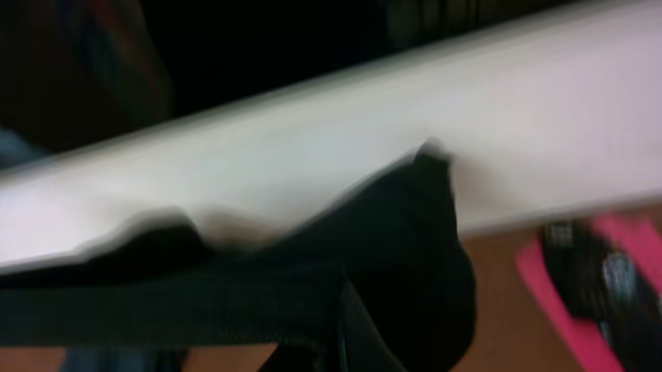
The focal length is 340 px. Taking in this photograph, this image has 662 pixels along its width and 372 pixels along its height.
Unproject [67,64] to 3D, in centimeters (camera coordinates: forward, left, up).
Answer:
(48.9, 38.3, 17.7)

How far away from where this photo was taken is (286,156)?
546mm

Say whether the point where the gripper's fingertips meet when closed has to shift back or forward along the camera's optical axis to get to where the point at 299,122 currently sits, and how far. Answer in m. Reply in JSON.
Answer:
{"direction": "forward", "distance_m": 0.408}

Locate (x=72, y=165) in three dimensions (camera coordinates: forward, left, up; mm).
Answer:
(567, 435, 32)

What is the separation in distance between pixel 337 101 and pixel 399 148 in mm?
129

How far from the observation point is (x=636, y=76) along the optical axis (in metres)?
0.45

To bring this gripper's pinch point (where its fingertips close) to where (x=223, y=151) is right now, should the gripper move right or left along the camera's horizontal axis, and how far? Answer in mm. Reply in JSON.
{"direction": "left", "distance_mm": 167}

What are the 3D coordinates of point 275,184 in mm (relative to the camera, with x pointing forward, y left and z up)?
(587, 91, 0)

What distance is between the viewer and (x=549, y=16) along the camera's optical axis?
1.427 ft

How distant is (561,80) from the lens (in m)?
0.46

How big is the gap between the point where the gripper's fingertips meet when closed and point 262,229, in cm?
59.6

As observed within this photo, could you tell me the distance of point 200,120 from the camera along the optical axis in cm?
53.6

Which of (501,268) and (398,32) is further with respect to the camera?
(501,268)

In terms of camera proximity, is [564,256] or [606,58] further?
[564,256]

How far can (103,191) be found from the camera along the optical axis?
1.967 feet

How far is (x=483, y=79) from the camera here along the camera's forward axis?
457 millimetres

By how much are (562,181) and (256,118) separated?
21.06 inches

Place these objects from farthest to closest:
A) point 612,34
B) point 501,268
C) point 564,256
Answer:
1. point 501,268
2. point 564,256
3. point 612,34

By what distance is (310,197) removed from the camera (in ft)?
2.01

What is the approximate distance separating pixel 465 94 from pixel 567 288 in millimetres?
355

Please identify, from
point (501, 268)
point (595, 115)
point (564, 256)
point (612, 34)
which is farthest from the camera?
point (501, 268)

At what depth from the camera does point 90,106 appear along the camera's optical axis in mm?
535

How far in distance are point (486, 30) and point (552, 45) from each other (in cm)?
8.4

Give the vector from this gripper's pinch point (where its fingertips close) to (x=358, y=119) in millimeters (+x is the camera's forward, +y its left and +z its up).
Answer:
(404, -45, 132)

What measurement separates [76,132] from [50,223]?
0.744ft

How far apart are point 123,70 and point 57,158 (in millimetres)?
244
